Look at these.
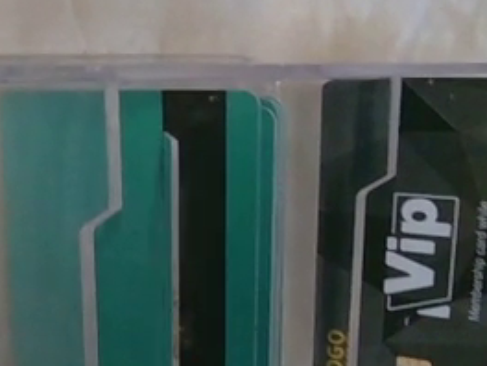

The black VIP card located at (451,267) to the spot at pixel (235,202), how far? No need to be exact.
It's about 3 inches.
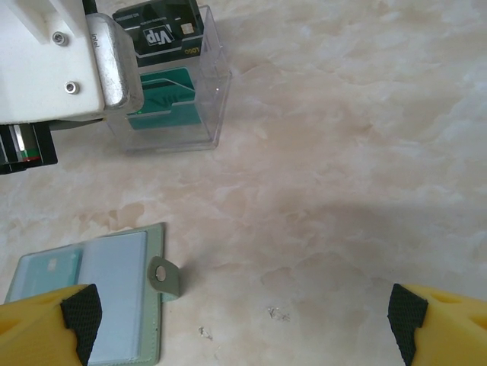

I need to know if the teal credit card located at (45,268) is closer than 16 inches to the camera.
yes
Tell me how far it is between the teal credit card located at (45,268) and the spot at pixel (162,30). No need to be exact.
Roughly 10 inches in a straight line.
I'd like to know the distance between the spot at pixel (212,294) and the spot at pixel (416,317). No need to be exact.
Roughly 6 inches in a straight line.
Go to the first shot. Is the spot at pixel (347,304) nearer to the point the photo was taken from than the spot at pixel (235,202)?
no
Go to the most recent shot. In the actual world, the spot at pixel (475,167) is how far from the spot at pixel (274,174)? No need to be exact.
Looks like 5 inches.
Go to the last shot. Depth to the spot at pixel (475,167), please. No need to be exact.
Roughly 8 inches from the viewpoint.
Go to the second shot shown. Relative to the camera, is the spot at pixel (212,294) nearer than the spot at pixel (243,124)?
yes
